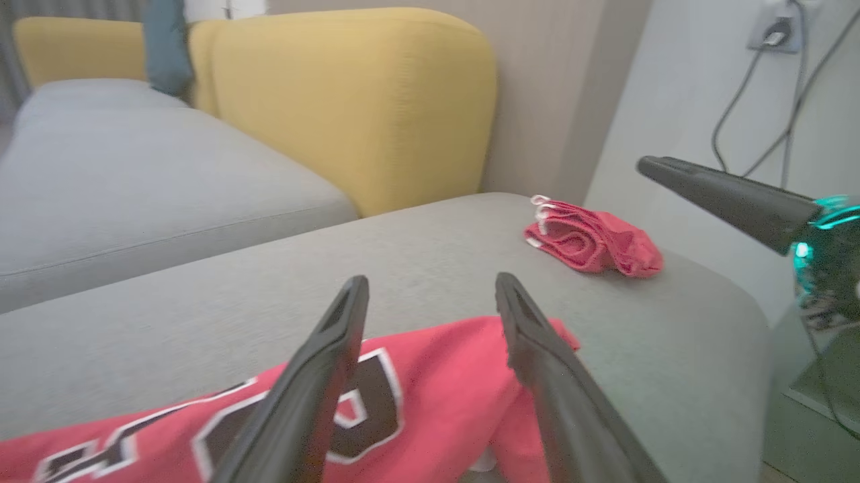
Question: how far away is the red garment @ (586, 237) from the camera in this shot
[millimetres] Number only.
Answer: 401

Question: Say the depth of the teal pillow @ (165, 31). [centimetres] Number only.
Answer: 130.1

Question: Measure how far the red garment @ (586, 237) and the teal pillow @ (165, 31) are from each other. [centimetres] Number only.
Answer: 183.0

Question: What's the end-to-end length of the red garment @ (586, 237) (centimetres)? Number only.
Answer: 17.4

